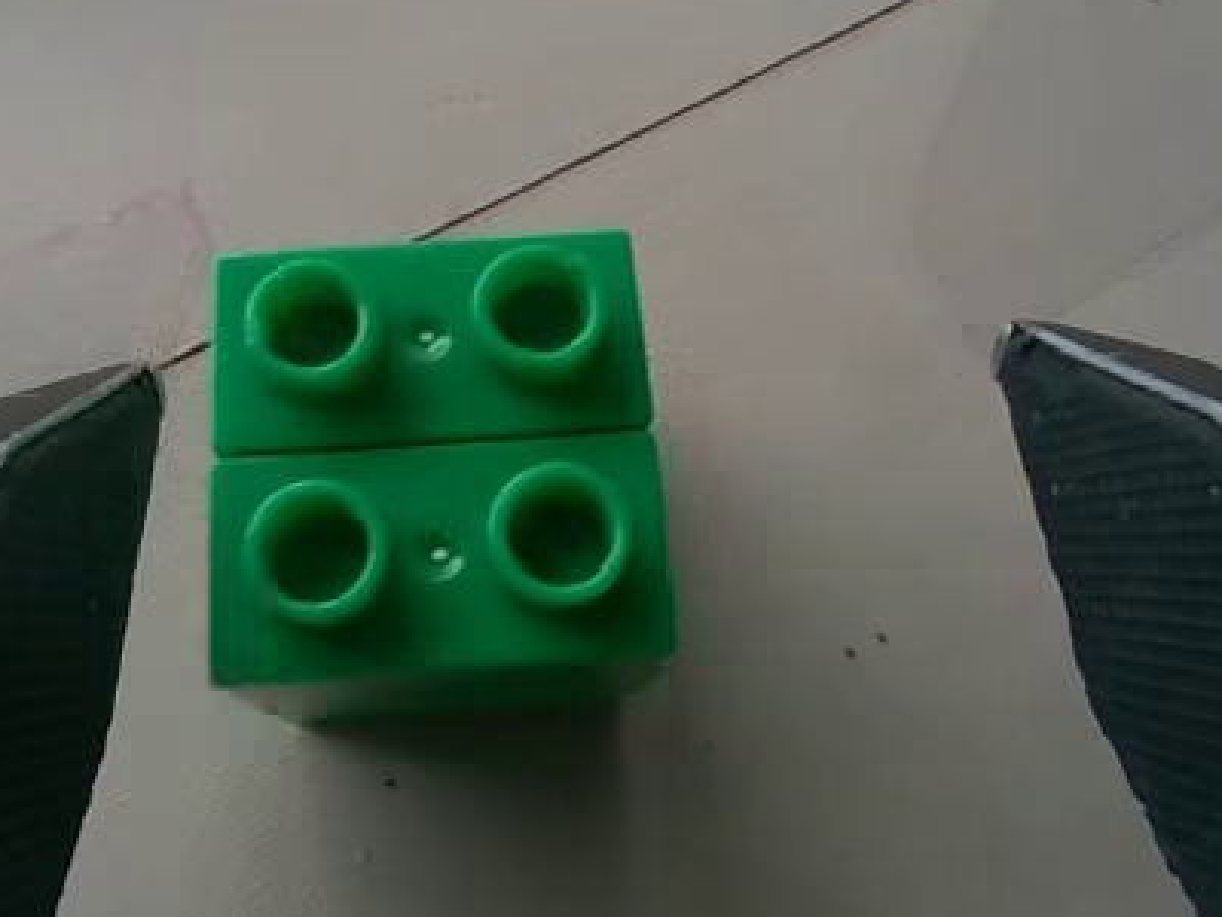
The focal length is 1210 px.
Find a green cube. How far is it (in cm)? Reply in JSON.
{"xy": [435, 493], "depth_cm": 8.7}
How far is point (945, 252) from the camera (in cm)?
12.6
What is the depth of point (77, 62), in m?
0.136
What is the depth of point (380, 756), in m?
0.107
